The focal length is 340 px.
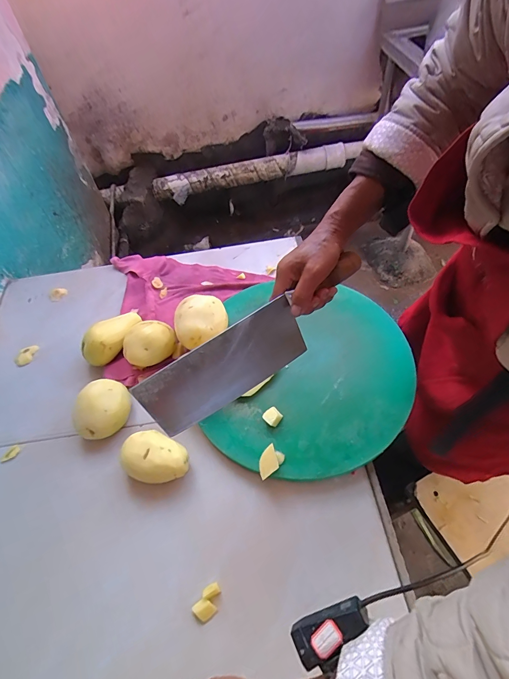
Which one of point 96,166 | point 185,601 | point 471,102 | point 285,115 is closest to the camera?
point 471,102

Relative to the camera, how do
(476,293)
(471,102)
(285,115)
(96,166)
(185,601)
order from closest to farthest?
(471,102) < (476,293) < (185,601) < (285,115) < (96,166)

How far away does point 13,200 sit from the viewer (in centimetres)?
97.0

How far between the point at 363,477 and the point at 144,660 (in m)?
0.385

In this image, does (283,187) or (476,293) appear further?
(283,187)

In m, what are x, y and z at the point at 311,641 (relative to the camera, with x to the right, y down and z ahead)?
(0.051, 0.272, 0.309)

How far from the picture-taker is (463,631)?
9.52 inches

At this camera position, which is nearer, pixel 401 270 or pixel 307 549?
pixel 307 549

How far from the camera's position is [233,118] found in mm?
1576

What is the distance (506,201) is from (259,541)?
0.512 metres

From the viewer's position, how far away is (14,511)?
1.845ft

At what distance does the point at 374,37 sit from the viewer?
1361mm

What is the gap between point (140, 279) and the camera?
0.834 meters

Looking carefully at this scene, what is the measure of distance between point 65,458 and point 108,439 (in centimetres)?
8.4

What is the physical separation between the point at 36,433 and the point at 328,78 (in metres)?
1.734

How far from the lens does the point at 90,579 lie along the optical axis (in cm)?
50.1

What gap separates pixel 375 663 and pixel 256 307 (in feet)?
1.852

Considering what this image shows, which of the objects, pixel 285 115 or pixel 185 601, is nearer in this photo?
pixel 185 601

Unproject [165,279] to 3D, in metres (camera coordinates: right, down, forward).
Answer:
(-0.212, -0.145, 0.823)

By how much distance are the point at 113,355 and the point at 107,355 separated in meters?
0.018

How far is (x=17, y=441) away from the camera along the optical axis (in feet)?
2.070

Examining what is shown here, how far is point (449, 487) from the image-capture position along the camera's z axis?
2.475 feet

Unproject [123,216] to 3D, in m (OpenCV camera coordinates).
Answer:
(-0.631, -0.594, 1.657)
